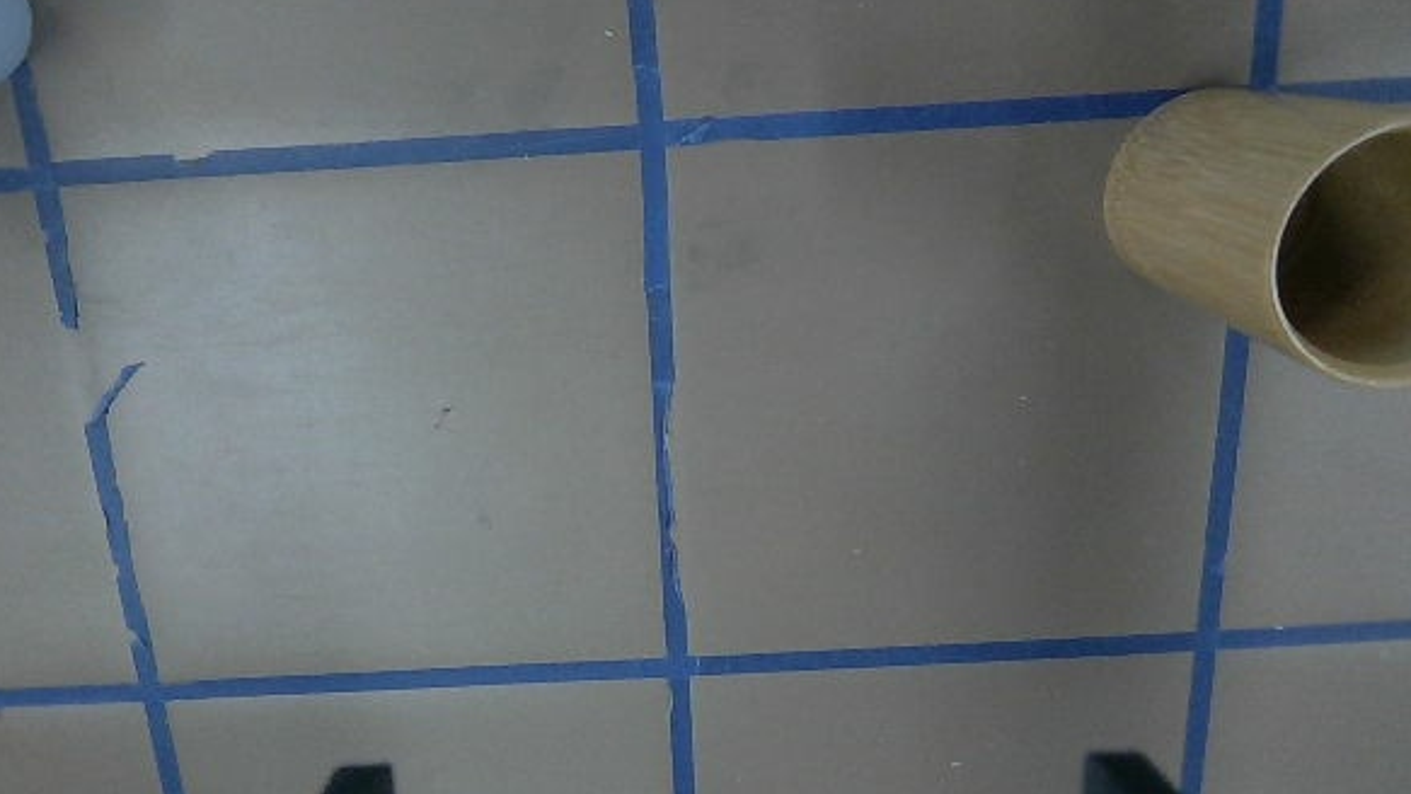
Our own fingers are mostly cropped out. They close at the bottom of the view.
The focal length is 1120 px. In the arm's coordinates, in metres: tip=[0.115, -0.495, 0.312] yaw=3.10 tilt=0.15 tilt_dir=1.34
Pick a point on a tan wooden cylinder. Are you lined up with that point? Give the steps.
Tan wooden cylinder: pixel (1264, 206)
Where the gripper would land: (698, 337)
Offset right in the picture ≈ 0.165 m
Offset up in the picture ≈ 0.063 m
Picture right, in the arm's axes = (cos(yaw), sin(yaw)) = (cos(3.10), sin(3.10)) = (-0.999, 0.042)
Picture up, in the arm's axes = (-sin(yaw), cos(yaw)) = (-0.042, -0.999)
Move = offset right × picture right + offset up × picture up = 0.165 × (-0.999, 0.042) + 0.063 × (-0.042, -0.999) = (-0.167, -0.056) m
Goal = tip + move = (0.115, -0.495) + (-0.167, -0.056) = (-0.052, -0.551) m
Length of the move = √((-0.167)² + (-0.056)²) = 0.176 m
Lined up (within 0.02 m)? 0.176 ≥ 0.02, so no
